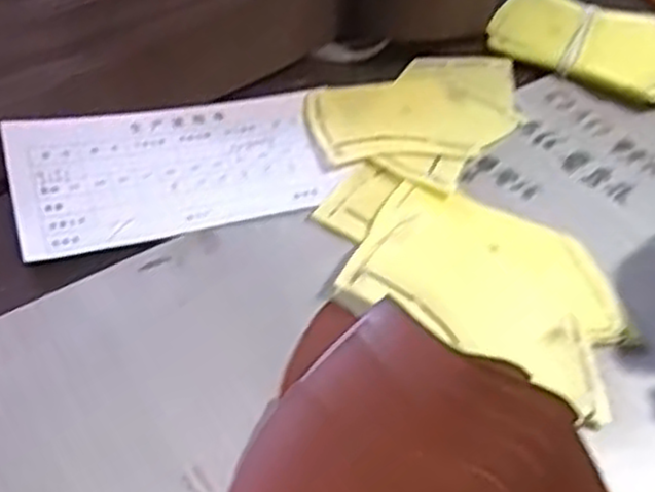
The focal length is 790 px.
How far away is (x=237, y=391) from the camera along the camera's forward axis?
380 mm

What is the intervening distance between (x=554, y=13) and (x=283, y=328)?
1.087ft

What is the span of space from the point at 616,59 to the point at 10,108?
0.398 metres

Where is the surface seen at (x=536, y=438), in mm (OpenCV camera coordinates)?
(90, 85, 371)

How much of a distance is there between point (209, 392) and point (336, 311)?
8.3cm

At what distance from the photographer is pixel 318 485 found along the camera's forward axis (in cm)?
35.2

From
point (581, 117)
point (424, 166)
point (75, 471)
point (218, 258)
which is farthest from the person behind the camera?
point (581, 117)

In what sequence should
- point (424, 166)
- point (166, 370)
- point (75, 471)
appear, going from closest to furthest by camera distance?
1. point (75, 471)
2. point (166, 370)
3. point (424, 166)

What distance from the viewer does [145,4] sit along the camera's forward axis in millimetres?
499

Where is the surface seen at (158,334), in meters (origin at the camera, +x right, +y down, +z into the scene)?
(-0.085, 0.044, 0.392)

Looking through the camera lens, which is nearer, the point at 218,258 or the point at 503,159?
the point at 218,258

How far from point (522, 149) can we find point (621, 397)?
0.546ft

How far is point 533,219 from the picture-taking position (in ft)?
1.588

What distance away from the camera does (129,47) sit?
1.611ft

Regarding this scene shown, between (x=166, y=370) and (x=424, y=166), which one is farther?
(x=424, y=166)

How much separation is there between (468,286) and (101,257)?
0.196m

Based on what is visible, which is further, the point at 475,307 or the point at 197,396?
the point at 475,307

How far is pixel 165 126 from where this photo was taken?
0.477 meters

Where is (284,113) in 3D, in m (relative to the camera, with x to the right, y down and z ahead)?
(-0.028, -0.084, 0.505)

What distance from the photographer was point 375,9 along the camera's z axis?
21.37 inches

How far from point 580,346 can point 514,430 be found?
0.266 ft

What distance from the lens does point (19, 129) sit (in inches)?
17.62

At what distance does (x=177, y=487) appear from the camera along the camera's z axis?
1.143 ft
